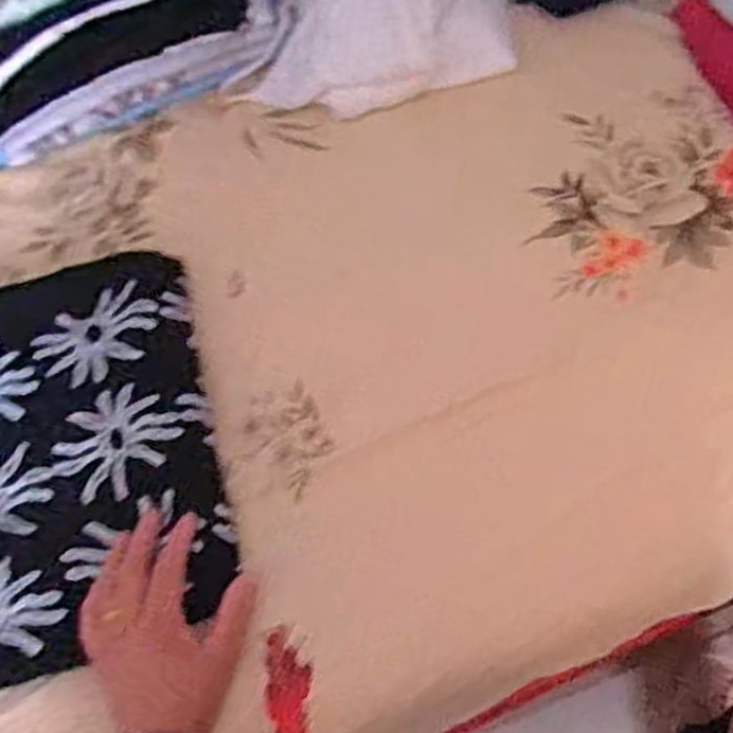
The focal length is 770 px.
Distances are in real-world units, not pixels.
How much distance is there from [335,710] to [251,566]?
0.375 ft

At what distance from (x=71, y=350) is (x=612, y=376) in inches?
16.65

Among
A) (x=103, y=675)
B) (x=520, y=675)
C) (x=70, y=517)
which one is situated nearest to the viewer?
(x=520, y=675)

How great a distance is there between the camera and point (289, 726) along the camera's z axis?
1.652ft

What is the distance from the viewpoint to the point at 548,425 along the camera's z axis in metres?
0.541

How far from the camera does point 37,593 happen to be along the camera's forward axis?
0.583 m

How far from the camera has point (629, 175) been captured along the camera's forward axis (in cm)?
63.2

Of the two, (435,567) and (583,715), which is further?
(583,715)

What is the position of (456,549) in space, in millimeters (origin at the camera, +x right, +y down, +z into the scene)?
(64, 127, 525)

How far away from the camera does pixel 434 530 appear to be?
1.760 feet

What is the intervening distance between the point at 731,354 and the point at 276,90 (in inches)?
19.82

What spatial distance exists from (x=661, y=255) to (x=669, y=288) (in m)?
0.033

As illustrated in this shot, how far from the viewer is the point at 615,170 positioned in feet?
2.095

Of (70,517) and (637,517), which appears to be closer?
(637,517)

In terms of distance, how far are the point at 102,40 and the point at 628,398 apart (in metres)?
0.576

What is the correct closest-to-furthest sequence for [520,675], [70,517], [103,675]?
[520,675], [103,675], [70,517]

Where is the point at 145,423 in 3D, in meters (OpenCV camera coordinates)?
(-0.149, 0.044, 0.610)

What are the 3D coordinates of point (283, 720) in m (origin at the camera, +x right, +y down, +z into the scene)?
(-0.049, 0.229, 0.506)

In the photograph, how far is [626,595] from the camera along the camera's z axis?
48.8 centimetres

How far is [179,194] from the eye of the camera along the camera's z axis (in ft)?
2.552

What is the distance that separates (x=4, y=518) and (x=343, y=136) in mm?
418

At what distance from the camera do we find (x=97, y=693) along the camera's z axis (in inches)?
21.38

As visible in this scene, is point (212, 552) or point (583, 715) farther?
point (583, 715)
